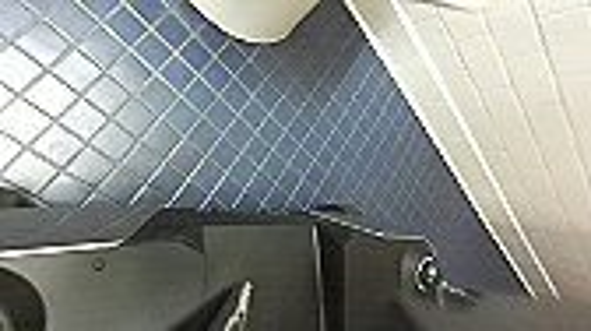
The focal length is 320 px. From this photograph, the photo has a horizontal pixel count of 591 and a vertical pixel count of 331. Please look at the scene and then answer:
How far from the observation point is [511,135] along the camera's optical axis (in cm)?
84.2

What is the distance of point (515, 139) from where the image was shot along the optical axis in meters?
0.843

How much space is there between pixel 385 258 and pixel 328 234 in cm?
10.2

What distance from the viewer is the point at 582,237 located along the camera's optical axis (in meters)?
1.015

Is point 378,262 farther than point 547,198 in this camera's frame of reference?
No

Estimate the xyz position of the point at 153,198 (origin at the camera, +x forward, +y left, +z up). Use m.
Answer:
(0.540, 0.238, -0.044)

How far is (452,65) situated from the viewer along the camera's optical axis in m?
0.770

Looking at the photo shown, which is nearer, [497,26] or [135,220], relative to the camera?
[135,220]

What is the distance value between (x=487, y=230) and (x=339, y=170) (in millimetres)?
873

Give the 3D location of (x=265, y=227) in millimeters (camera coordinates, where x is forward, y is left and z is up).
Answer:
(422, 34, -72)

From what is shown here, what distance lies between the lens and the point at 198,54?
58.7cm

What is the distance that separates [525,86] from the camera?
70.6 centimetres

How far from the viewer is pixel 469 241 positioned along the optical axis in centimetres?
119.3

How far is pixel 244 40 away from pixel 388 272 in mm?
514

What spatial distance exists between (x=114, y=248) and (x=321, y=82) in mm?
601

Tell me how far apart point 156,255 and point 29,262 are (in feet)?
0.305

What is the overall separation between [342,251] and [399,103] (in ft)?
2.090

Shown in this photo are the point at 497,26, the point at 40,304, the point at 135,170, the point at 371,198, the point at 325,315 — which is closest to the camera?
the point at 40,304

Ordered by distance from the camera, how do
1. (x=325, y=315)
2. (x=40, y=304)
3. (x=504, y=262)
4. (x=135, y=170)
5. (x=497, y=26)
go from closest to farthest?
1. (x=40, y=304)
2. (x=325, y=315)
3. (x=135, y=170)
4. (x=497, y=26)
5. (x=504, y=262)

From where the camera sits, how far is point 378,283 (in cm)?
46.2

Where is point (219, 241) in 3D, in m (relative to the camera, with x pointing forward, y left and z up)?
(0.380, 0.086, -0.082)

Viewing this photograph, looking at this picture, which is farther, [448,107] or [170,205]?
[448,107]

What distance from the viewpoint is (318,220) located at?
48.2 cm
